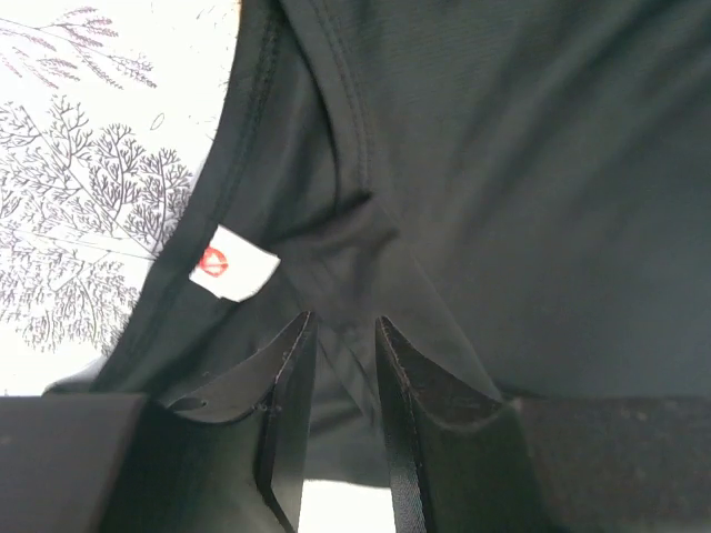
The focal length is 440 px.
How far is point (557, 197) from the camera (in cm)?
19.2
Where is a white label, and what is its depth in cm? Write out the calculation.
Position in the image: (233, 269)
Opposite edges: (204, 252), (262, 285)
Apparent size = √((262 − 204)² + (285 − 252)²) = 67 px
Physical size ≈ 2.5 cm
Distance from the camera = focal length × physical size ÷ apparent size = 440 × 2.5 ÷ 67 = 16.4 cm
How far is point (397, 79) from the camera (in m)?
0.153
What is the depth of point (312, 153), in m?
0.159
